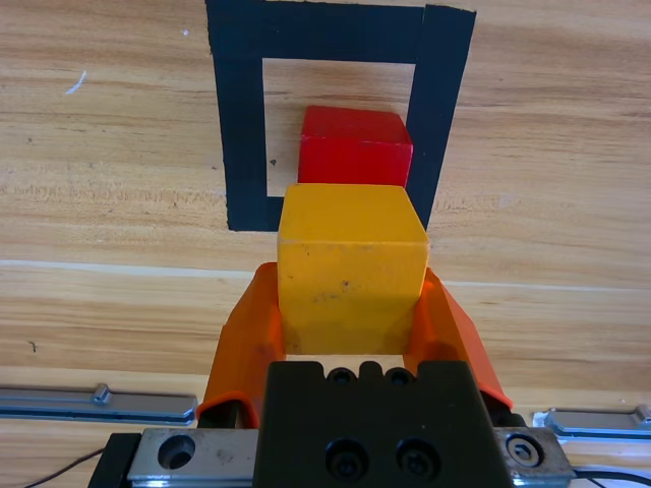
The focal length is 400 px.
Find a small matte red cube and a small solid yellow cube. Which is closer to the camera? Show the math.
Small matte red cube: at (357, 157), depth: about 14.1 cm
Small solid yellow cube: at (351, 265), depth: about 11.0 cm
Comparison: 11.0 < 14.1
Answer: small solid yellow cube
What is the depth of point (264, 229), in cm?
20.6
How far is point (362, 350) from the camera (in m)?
0.127
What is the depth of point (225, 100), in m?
0.169
